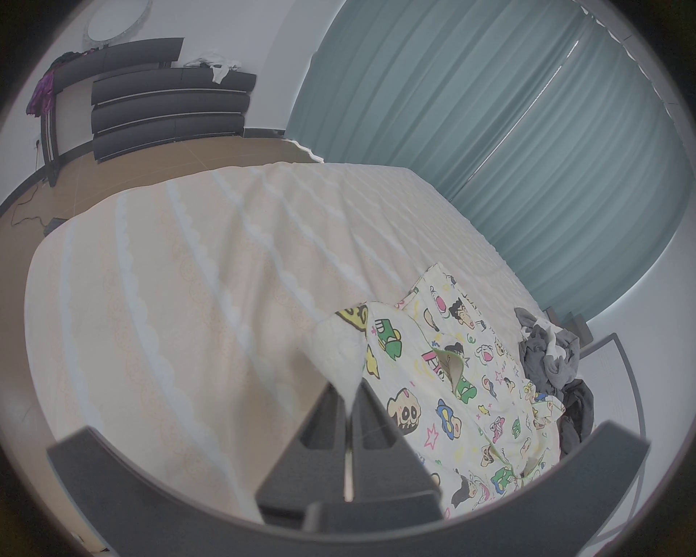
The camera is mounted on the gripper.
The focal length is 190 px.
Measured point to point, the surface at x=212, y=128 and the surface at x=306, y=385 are 183.3 cm apart.
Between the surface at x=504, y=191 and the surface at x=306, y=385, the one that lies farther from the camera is the surface at x=504, y=191.
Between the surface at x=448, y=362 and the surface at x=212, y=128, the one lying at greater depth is the surface at x=212, y=128.
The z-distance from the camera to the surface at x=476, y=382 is 23.3 cm.
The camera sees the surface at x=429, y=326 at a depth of 23.5 cm.
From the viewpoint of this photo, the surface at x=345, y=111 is 122.7 cm away.
